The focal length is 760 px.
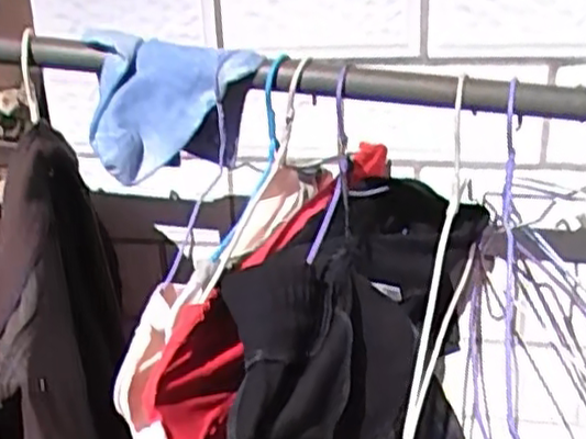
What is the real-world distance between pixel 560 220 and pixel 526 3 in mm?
224

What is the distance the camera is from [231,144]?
2.083 ft

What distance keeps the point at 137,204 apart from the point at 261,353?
43.8 centimetres

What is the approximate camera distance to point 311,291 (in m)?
0.537

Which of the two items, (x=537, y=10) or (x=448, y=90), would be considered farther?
(x=537, y=10)

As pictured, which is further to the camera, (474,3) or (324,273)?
(474,3)

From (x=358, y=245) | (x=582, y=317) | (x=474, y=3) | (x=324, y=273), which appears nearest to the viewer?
(x=324, y=273)

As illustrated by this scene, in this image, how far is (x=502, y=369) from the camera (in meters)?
0.900

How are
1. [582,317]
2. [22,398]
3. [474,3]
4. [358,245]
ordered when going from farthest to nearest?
1. [582,317]
2. [474,3]
3. [358,245]
4. [22,398]

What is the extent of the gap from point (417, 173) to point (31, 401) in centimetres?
47.1

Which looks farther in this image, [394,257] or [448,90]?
[394,257]

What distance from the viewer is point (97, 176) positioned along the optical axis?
2.937 feet

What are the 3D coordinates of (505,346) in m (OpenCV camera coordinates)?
(0.245, 0.146, 0.882)

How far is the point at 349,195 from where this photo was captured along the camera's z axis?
2.021 feet

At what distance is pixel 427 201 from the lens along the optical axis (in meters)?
0.799

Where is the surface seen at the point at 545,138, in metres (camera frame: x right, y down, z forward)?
(0.249, -0.080, 0.755)

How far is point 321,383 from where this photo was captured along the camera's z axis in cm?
54.2

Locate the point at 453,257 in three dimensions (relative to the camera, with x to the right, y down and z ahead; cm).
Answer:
(15.6, 3.7, 74.5)

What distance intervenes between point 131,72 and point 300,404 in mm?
287

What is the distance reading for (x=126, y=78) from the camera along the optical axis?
609mm

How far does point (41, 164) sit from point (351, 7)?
13.71 inches

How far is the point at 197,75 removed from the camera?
0.578 m

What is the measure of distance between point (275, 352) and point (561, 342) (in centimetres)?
48.6
